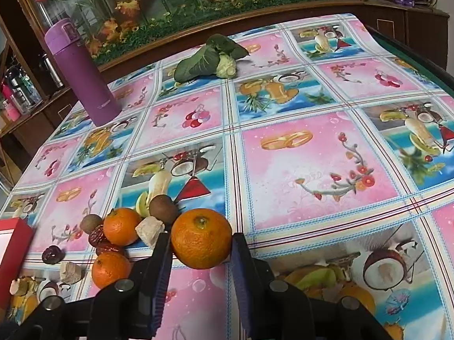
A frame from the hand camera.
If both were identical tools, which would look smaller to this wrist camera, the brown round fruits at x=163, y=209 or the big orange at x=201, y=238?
the brown round fruits
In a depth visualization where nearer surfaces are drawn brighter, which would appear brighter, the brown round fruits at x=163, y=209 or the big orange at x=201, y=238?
the big orange
